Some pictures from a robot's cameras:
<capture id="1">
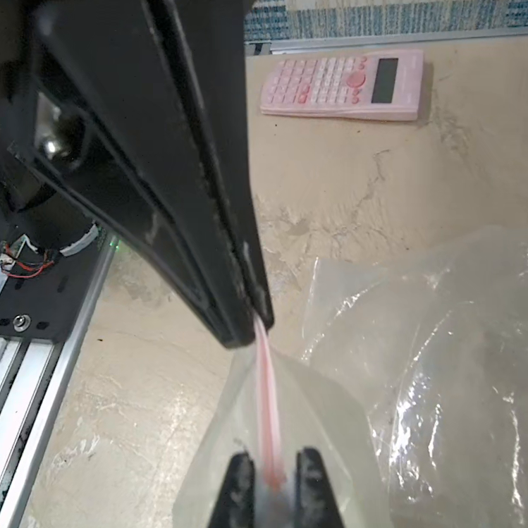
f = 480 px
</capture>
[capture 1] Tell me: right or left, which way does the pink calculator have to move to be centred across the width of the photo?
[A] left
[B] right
[A] left
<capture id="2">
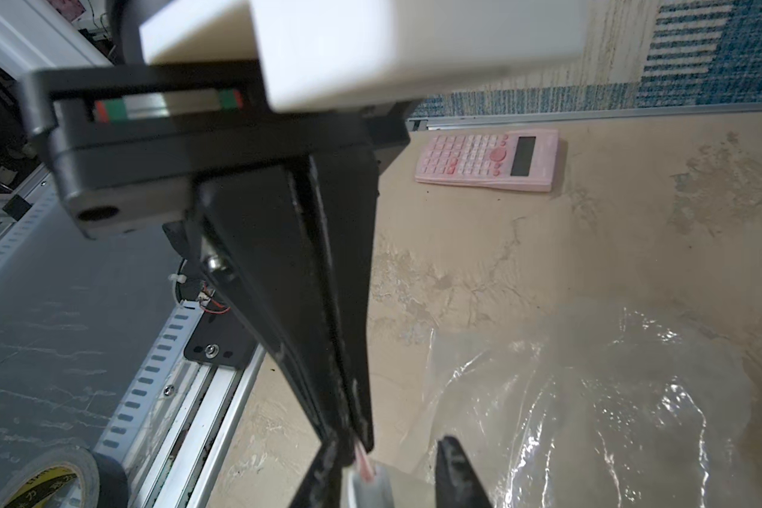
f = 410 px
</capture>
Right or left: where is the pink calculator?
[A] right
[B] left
[A] right
